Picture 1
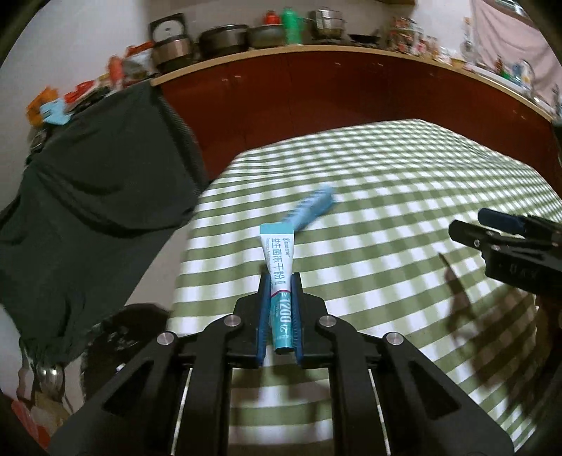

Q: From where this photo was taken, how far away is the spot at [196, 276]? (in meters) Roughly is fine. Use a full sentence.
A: As far as I can tell, the spot at [196, 276] is 0.17 m from the camera.
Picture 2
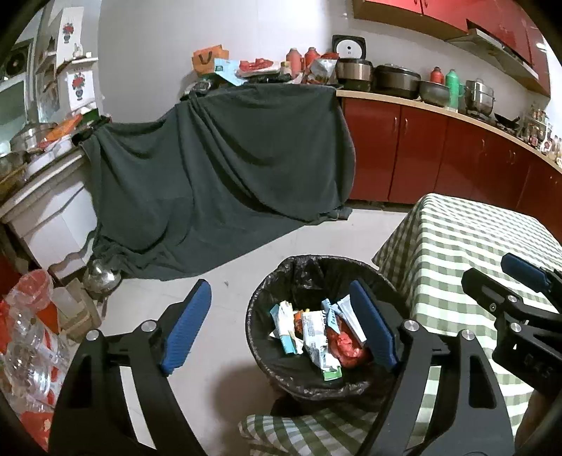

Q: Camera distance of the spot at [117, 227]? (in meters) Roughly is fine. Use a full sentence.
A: The z-distance from the camera to the spot at [117, 227] is 0.98 m.
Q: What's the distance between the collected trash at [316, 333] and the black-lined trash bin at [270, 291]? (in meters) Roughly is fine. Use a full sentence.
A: The segment joining the collected trash at [316, 333] and the black-lined trash bin at [270, 291] has a length of 0.09 m.
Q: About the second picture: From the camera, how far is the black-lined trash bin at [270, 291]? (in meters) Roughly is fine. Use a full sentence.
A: The black-lined trash bin at [270, 291] has a depth from the camera of 0.31 m.
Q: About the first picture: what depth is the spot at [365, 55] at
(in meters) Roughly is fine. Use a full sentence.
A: In camera coordinates, the spot at [365, 55] has a depth of 1.05 m.
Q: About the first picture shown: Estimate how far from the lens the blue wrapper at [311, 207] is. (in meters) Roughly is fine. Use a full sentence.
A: The blue wrapper at [311, 207] appears at a camera distance of 0.19 m.
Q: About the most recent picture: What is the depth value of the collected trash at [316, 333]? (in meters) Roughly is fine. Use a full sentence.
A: The camera sees the collected trash at [316, 333] at a depth of 0.29 m.
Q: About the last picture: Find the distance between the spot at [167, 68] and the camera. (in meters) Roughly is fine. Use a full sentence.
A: The photo places the spot at [167, 68] at a depth of 1.38 m.
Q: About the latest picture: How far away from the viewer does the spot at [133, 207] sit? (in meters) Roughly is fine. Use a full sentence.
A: Seen from the camera, the spot at [133, 207] lies at a depth of 1.02 m.
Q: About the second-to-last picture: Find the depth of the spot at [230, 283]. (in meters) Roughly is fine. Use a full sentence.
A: In camera coordinates, the spot at [230, 283] has a depth of 0.16 m.
